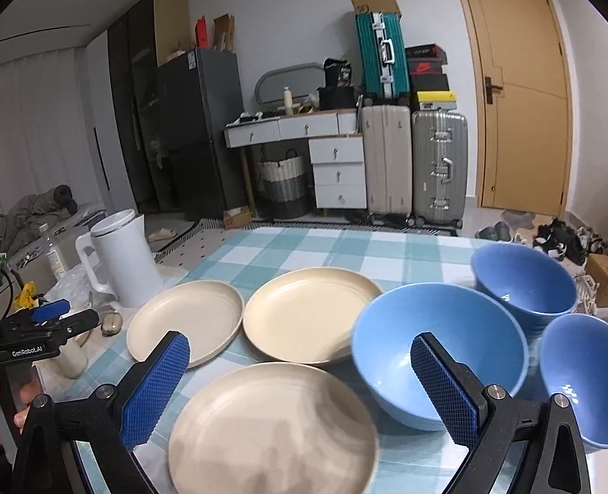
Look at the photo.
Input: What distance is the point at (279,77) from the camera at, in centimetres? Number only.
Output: 209.3
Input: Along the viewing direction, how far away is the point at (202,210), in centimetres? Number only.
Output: 243.3
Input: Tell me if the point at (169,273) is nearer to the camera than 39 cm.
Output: No.
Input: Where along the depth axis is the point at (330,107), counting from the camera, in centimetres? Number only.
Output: 173.3
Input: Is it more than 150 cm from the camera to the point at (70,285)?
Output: No.
